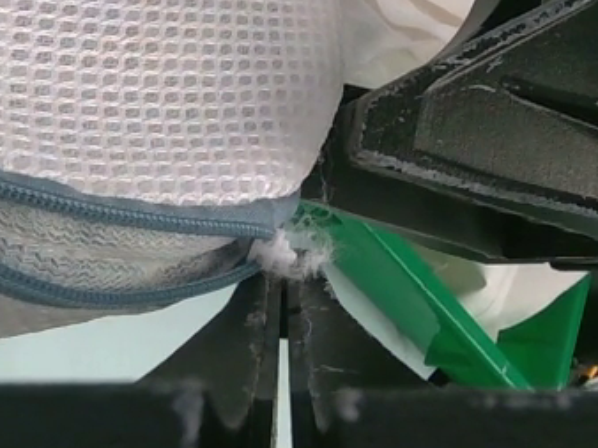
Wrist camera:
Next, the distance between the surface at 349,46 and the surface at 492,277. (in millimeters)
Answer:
142
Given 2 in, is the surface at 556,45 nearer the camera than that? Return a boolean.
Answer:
False
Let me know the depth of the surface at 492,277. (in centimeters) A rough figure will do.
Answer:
34
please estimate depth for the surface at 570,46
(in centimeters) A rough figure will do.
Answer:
13
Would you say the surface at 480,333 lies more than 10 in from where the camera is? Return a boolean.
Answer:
True
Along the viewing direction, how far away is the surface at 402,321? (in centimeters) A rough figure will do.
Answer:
38
